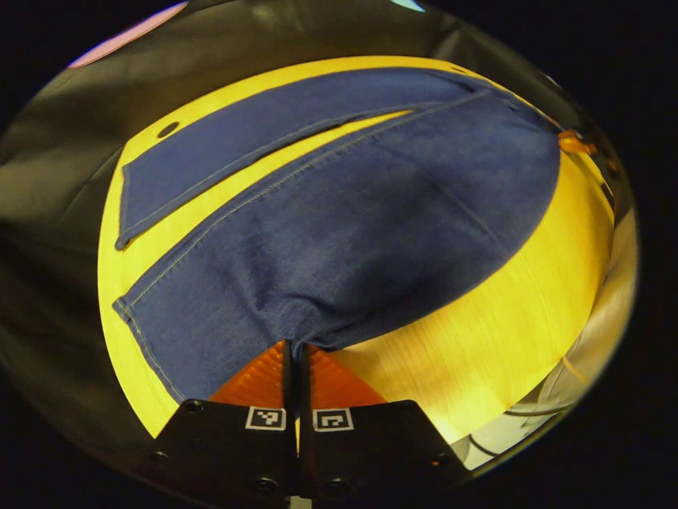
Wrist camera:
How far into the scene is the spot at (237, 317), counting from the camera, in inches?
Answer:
5.5 in
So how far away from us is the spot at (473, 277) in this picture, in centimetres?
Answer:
14.7 cm
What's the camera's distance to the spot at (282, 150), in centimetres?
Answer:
21.4 cm
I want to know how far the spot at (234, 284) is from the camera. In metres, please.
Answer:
0.150 m
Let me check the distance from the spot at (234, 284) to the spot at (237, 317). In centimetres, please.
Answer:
2.8 cm
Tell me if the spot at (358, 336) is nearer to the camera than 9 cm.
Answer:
nope
